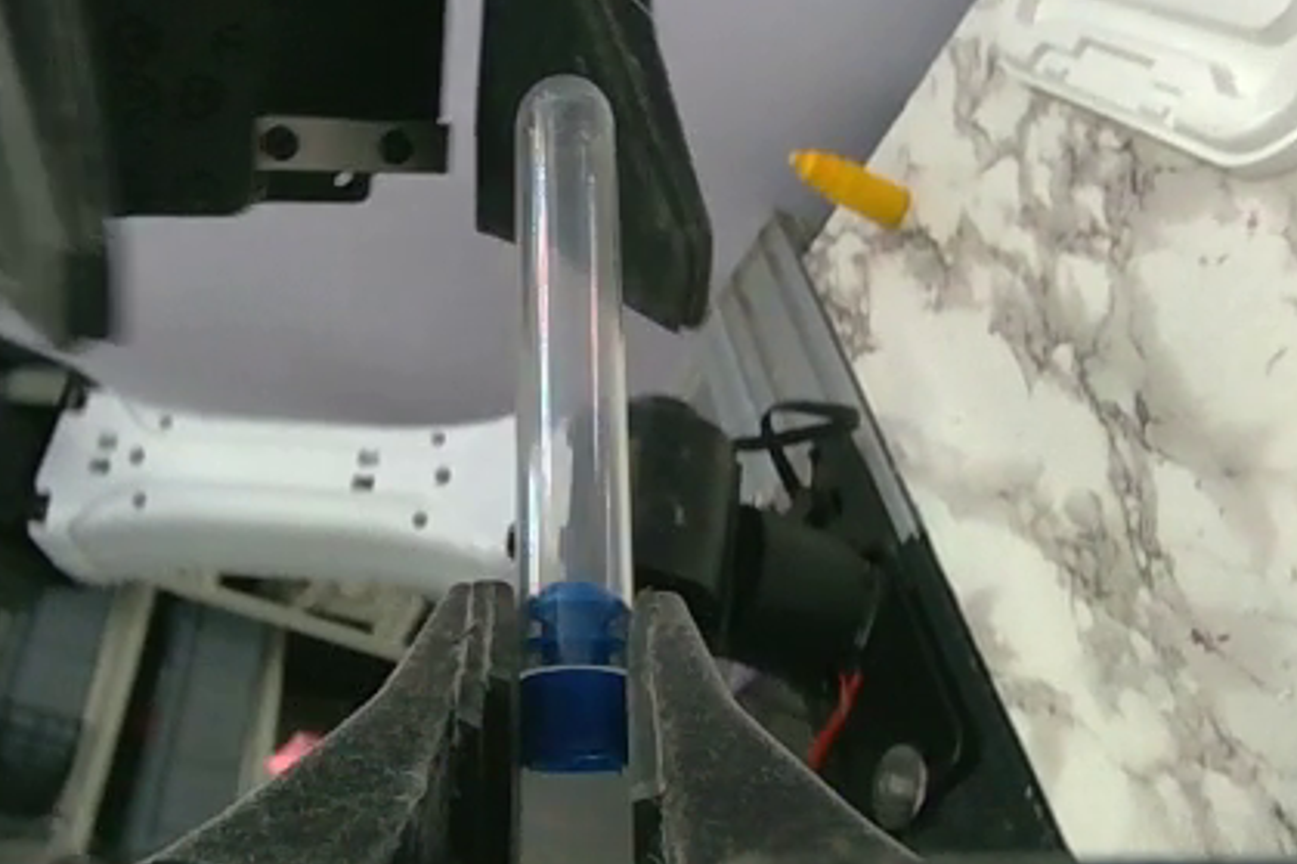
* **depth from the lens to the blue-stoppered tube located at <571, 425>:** 14.6 centimetres
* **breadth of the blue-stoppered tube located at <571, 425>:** 1.2 centimetres
